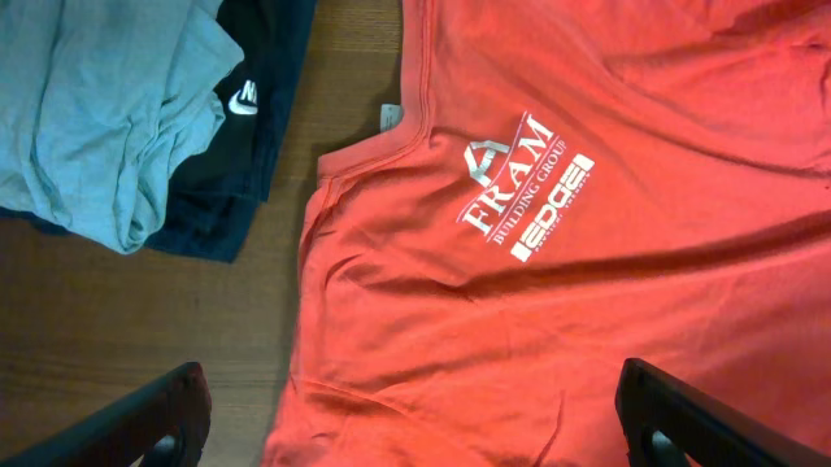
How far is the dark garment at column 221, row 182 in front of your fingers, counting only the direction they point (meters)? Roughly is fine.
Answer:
0.21 meters ahead.
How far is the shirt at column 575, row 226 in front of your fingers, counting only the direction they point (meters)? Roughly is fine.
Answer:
0.23 meters ahead.
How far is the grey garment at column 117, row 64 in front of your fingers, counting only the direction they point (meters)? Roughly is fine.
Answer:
0.19 meters ahead.
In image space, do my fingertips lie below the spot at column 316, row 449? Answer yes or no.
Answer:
No.
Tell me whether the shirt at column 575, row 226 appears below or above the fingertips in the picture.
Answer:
In the picture, the shirt at column 575, row 226 is above the fingertips.
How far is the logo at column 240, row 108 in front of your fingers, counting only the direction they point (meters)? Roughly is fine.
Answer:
0.22 meters ahead.
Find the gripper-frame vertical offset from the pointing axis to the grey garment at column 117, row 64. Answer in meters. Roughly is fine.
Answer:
It's 0.05 meters up.
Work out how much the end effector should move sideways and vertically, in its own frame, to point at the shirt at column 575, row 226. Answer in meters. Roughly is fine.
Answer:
You'd move 0.13 meters to the right and 0.07 meters down.
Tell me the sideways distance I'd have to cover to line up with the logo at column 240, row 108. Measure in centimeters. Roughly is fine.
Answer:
About 12 centimeters to the left, I think.
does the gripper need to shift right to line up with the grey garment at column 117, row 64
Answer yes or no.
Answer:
no
